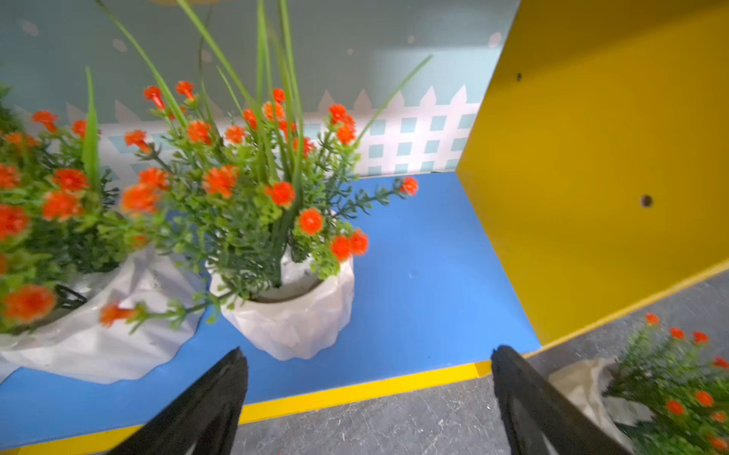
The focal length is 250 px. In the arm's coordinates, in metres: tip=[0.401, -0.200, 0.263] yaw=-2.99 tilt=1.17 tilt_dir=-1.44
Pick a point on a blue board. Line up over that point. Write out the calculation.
Blue board: at (436, 308)
Where the gripper would land: (354, 420)
Error right in the picture ≈ 0.067 m
Error up in the picture ≈ 0.065 m
Picture right, in the arm's axes = (cos(yaw), sin(yaw)) = (cos(-2.99), sin(-2.99)) = (-0.989, -0.151)
Picture up, in the arm's axes = (-sin(yaw), cos(yaw)) = (0.151, -0.989)
Move = error right × picture right + error up × picture up = 0.067 × (-0.989, -0.151) + 0.065 × (0.151, -0.989) = (-0.056, -0.074) m
Goal = tip + move = (0.401, -0.200) + (-0.056, -0.074) = (0.345, -0.274) m
Distance to move = √((-0.056)² + (-0.074)²) = 0.093 m
Already lined up (within 0.02 m)? 0.093 ≥ 0.02, so no
